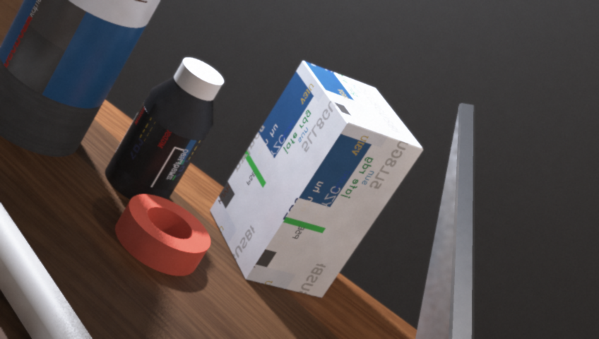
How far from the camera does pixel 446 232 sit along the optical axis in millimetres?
515

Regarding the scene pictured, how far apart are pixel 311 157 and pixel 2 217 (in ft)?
0.686

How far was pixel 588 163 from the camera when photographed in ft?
3.464

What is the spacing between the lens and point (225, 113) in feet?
3.798

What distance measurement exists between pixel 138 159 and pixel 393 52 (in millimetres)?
365

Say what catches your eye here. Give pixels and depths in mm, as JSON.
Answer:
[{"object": "box", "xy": [313, 181], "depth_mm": 771}]

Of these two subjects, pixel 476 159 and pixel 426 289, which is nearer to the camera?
pixel 426 289

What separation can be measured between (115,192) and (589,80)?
44.9 centimetres

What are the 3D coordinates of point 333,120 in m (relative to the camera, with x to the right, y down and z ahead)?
(0.022, -0.031, 0.765)

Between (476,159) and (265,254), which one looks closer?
(265,254)

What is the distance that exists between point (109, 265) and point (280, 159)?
14.3 cm

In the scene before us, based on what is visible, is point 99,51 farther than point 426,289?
Yes

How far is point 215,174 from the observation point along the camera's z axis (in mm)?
1175

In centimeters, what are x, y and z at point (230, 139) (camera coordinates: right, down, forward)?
(-6.6, -2.9, 116.2)

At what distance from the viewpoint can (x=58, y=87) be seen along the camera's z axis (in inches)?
30.30

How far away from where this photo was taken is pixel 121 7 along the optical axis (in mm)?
752

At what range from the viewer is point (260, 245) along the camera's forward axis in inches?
31.31

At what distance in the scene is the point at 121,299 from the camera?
700 millimetres
